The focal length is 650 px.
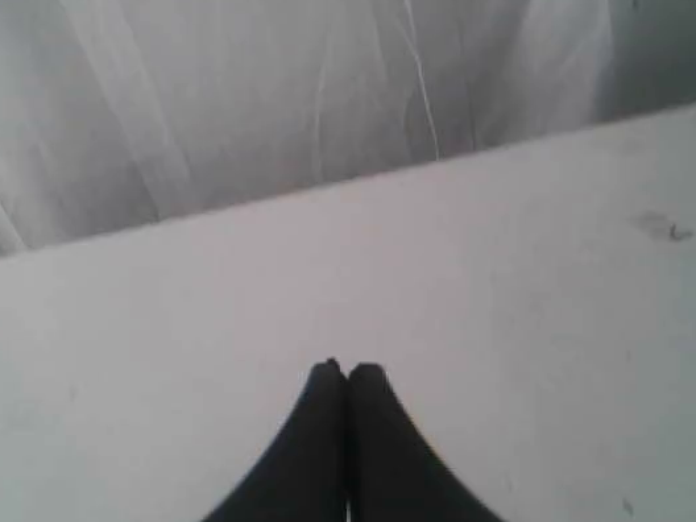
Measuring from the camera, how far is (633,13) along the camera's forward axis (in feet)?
2.31

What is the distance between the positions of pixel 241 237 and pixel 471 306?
0.941 feet

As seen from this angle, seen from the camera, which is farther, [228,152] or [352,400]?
[228,152]

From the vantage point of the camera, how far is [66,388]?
47.3 centimetres

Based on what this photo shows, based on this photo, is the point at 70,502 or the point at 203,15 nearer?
the point at 70,502

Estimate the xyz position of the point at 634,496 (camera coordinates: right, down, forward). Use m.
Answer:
(0.128, 0.105, 0.300)

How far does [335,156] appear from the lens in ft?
2.53

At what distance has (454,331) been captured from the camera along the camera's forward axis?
1.432 feet

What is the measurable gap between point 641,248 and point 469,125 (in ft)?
1.07

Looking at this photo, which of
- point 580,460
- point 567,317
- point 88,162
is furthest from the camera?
point 88,162

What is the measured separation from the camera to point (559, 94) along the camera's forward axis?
0.75 meters

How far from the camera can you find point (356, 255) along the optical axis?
1.868 feet

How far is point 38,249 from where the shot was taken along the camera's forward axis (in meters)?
0.81

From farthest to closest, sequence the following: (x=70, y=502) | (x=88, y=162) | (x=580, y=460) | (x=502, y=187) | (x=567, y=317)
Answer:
(x=88, y=162), (x=502, y=187), (x=567, y=317), (x=70, y=502), (x=580, y=460)

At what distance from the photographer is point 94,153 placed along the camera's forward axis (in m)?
0.75

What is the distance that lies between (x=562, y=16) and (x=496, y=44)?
74mm

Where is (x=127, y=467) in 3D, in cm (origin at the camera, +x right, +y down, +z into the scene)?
(-12.9, 12.0, 38.5)

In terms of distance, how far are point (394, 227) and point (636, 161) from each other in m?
0.24

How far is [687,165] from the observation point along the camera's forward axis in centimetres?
59.5

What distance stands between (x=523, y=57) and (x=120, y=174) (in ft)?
1.59

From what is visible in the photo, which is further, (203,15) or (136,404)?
(203,15)

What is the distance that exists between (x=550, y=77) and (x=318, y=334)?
451 millimetres

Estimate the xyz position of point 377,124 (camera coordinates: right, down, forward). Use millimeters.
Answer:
(35, -160, 755)
